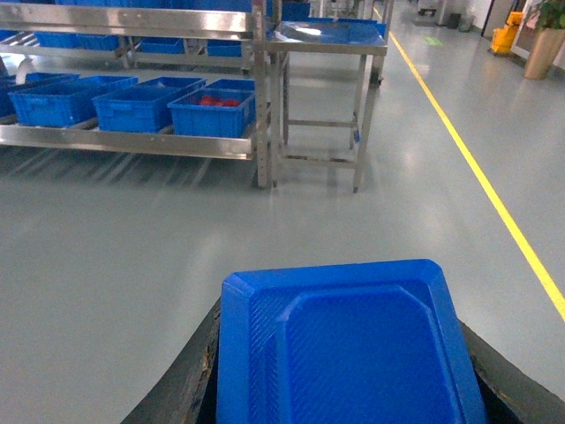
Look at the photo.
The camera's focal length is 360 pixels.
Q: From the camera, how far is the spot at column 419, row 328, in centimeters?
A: ~6.8 centimeters
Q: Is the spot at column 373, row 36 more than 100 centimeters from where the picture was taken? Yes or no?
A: yes
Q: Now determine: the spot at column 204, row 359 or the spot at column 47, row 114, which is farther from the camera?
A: the spot at column 47, row 114
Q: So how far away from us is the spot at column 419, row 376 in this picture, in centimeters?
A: ~6.5 centimeters
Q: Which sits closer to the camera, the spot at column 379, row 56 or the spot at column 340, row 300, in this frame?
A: the spot at column 340, row 300
